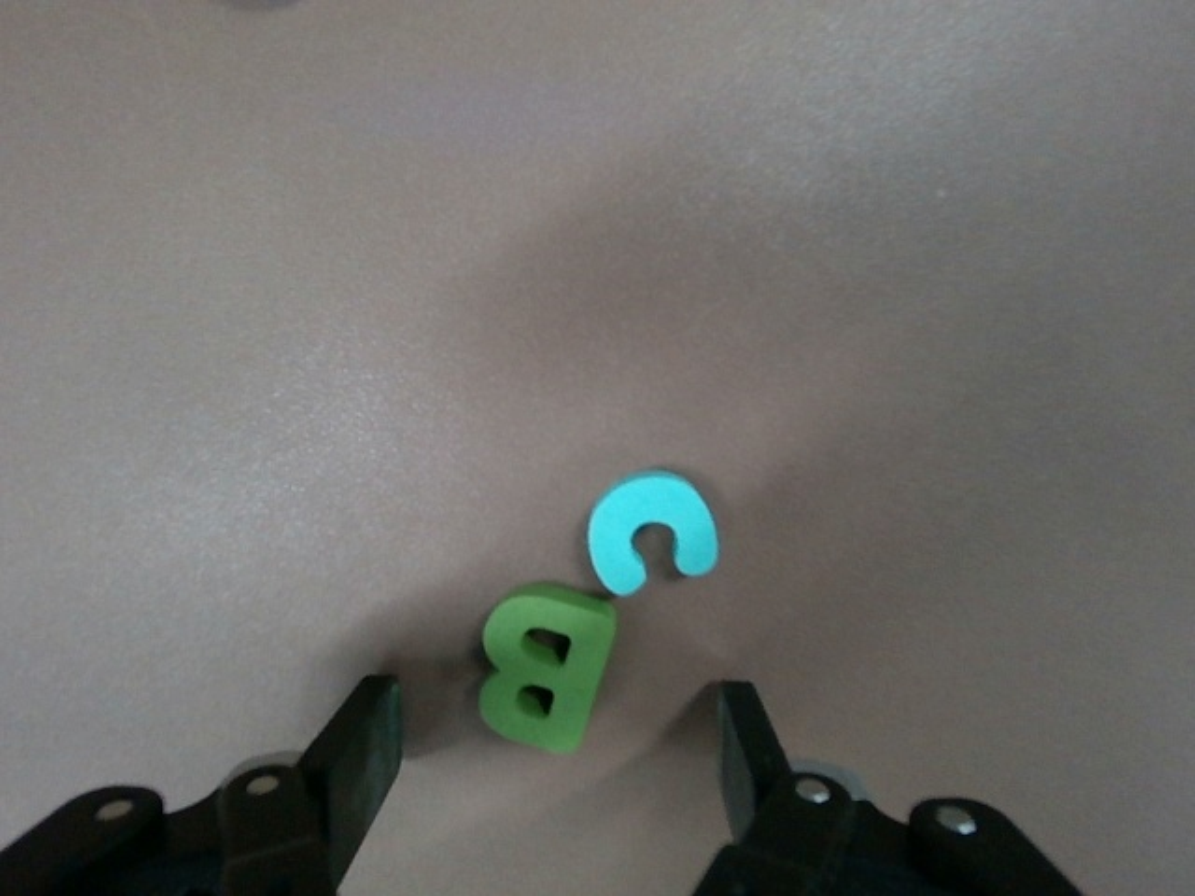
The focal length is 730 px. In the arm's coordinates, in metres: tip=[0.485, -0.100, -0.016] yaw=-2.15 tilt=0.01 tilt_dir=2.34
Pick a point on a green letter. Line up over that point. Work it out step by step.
Green letter: at (542, 689)
Going straight down, the gripper lands at: (557, 729)
Error right in the picture ~ -0.002 m
Error up in the picture ~ 0.014 m
Picture right, in the arm's axes = (cos(yaw), sin(yaw)) = (cos(-2.15), sin(-2.15)) = (-0.547, -0.837)
Picture up, in the arm's axes = (-sin(yaw), cos(yaw)) = (0.837, -0.547)
Move = error right * picture right + error up * picture up = -0.002 * (-0.547, -0.837) + 0.014 * (0.837, -0.547) = (0.013, -0.006) m
Goal = tip + move = (0.485, -0.100) + (0.013, -0.006) = (0.498, -0.106) m
Length of the move = sqrt(0.013**2 + (-0.006)**2) = 0.014 m
Lined up before moving (within 0.02 m)? 0.014 < 0.02, so yes
